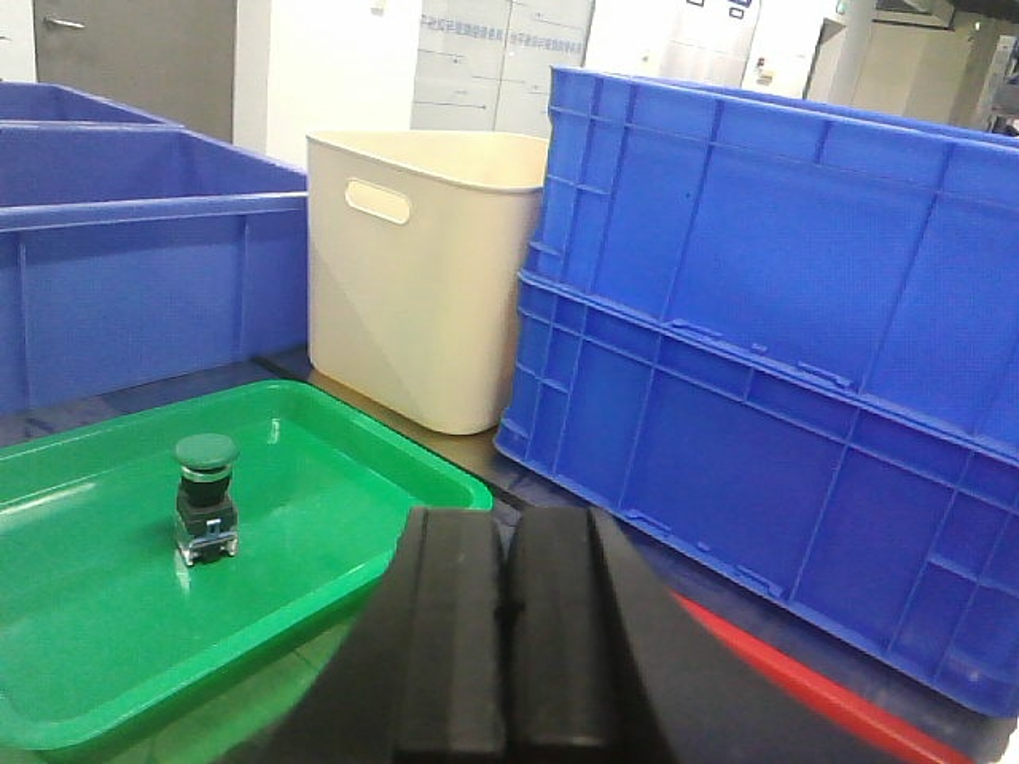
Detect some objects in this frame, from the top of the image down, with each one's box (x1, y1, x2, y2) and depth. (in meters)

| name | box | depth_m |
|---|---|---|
| blue plastic crate | [525, 70, 1019, 455] | 0.467 |
| blue plastic crate | [0, 81, 175, 127] | 1.073 |
| blue plastic crate | [0, 126, 307, 412] | 0.655 |
| beige plastic bin | [309, 131, 548, 435] | 0.639 |
| blue plastic crate | [495, 274, 1019, 716] | 0.490 |
| green tray | [0, 382, 492, 751] | 0.441 |

